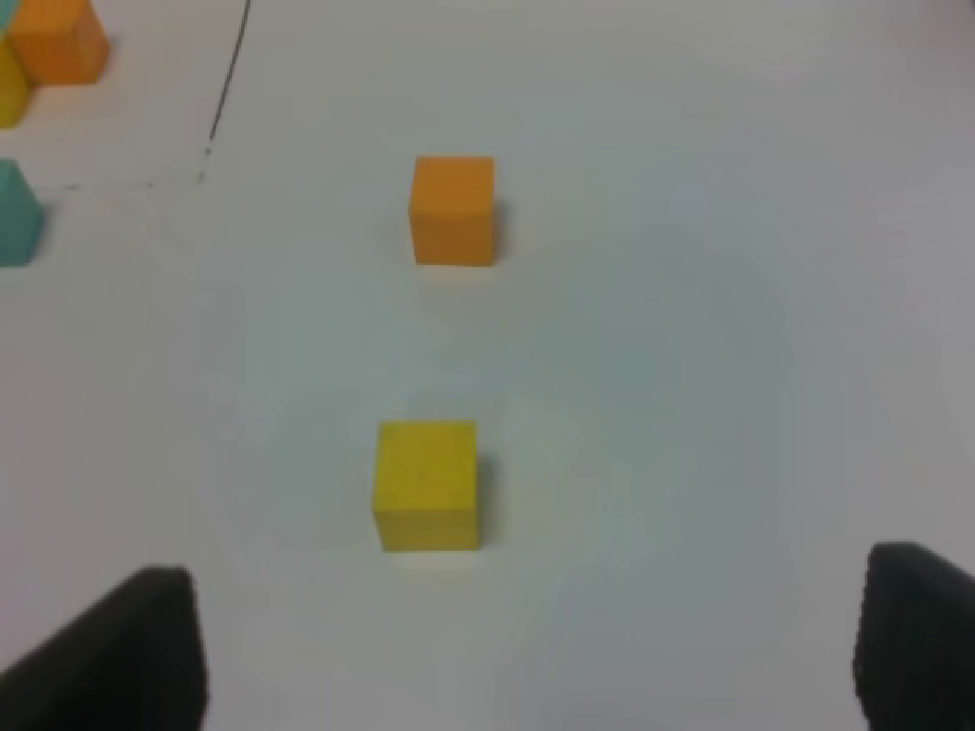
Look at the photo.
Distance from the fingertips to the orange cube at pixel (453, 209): 331 mm.
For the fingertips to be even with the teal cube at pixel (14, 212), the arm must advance 351 mm.
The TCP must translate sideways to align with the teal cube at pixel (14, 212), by 220 mm to the left.
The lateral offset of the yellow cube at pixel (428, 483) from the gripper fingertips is 20 mm to the left.
